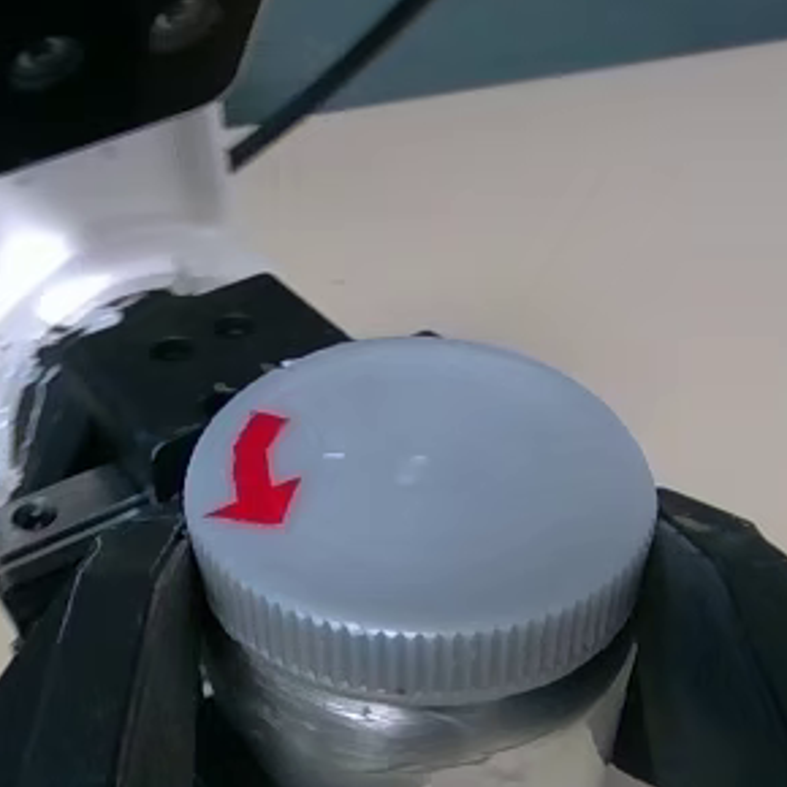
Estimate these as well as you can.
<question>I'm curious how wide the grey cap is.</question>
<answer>4.9 centimetres</answer>
